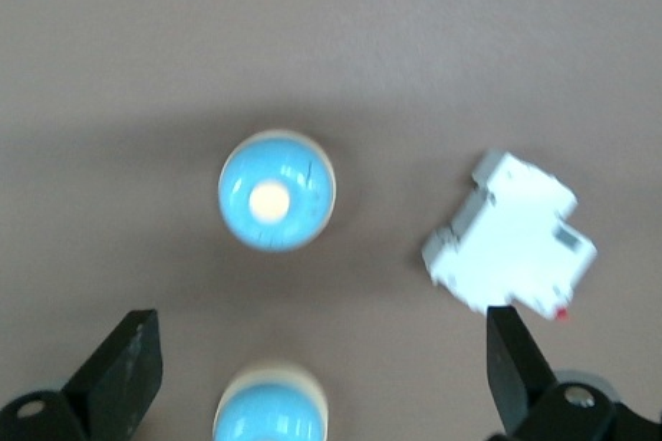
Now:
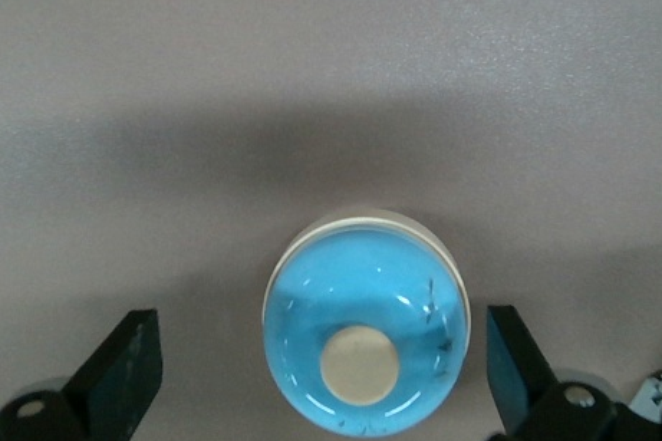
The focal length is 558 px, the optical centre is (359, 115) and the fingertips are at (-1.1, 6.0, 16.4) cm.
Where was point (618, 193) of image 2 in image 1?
[426, 128]
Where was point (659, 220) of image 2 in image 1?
[447, 142]
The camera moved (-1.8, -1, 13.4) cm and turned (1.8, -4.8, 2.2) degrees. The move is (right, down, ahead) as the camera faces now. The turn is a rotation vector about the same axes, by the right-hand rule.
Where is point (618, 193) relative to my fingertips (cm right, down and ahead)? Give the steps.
Match in image 1: (426, 128)
Lens distortion: small
With the camera's turn undone = (426, 128) rotated by (-1.8, 4.8, -2.2) degrees = (475, 142)
Parallax in x = 475 - 618 = -143 px
Pixels from centre = 475 - 359 = 116 px
Depth = (focal length · move right - pixels from centre · move ahead) / parallax = (558 · (-1.8) - 116 · 13.4) / (-143) = (-1004.4 - 1554.4) / (-143) = -2558.8 / (-143) = 17.9 cm
Right of the camera = (x - centre x) · depth / focal length = (618 - 359) · 17.9 / 558 = 8.3 cm
Down from the camera = (y - centre y) · depth / focal length = (193 - 115) · 17.9 / 558 = 2.5 cm
From the fingertips = (right, down, depth) - fingertips = (8.3, 2.5, 17.9) - (-1.1, 6.0, 16.4) = (9.4, -3.5, 1.5) cm
Would the fingertips close on that exact spot? no
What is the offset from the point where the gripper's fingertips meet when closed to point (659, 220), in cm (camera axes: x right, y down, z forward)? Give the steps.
Match in image 1: (447, 142)
Lens distortion: small
With the camera's turn undone = (447, 142) rotated by (-1.8, 4.8, -2.2) degrees = (497, 156)
Parallax in x = 497 - 659 = -162 px
Pixels from centre = 497 - 359 = 138 px
Depth = (focal length · move right - pixels from centre · move ahead) / parallax = (558 · (-1.8) - 138 · 13.4) / (-162) = (-1004.4 - 1849.2) / (-162) = -2853.6 / (-162) = 17.6 cm
Right of the camera = (x - centre x) · depth / focal length = (659 - 359) · 17.6 / 558 = 9.5 cm
Down from the camera = (y - centre y) · depth / focal length = (220 - 115) · 17.6 / 558 = 3.3 cm
From the fingertips = (right, down, depth) - fingertips = (9.5, 3.3, 17.6) - (-1.1, 6.0, 16.4) = (10.6, -2.7, 1.2) cm
Would the fingertips close on that exact spot? no
